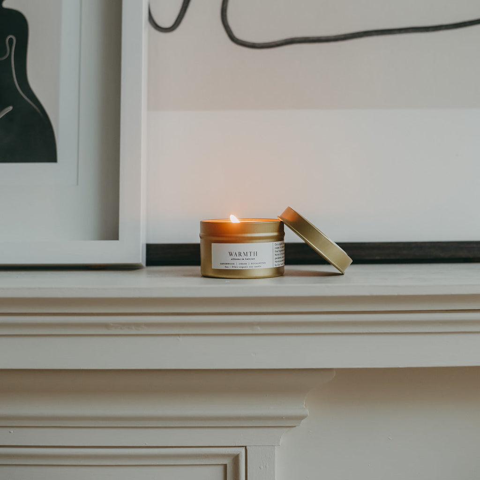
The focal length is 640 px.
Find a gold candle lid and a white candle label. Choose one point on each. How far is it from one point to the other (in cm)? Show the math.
Gold candle lid: at (316, 239), depth ≈ 59.3 cm
White candle label: at (247, 256), depth ≈ 58.6 cm
Gap across the image ≈ 6.5 cm
Depth gap = 59.3 - 58.6 = 0.7 cm
Straight-line distance = √(gap across the image² + depth gap²) = √(6.5² + 0.7²) = 6.5 cm
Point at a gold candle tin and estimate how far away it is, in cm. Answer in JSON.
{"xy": [242, 248], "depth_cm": 58.5}
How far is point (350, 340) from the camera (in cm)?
55.8
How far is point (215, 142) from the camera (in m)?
0.70
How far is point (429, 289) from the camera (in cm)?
54.5
